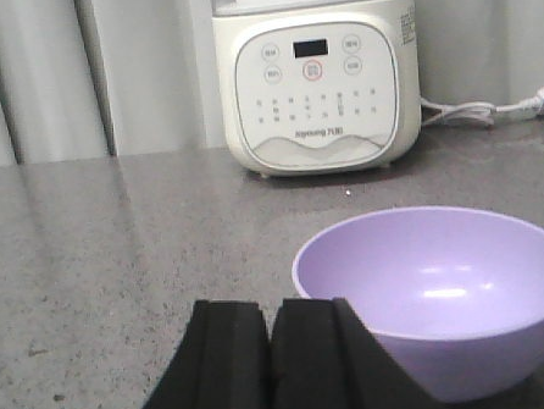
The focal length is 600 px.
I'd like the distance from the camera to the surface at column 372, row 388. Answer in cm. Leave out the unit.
8.4
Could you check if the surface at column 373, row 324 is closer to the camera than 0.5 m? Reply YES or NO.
YES.
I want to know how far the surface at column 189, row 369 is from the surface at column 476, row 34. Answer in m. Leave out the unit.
0.693
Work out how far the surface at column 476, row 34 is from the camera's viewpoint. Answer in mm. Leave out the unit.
699
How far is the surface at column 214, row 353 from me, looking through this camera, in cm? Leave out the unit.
9.5
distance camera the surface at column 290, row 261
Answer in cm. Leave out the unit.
44.7
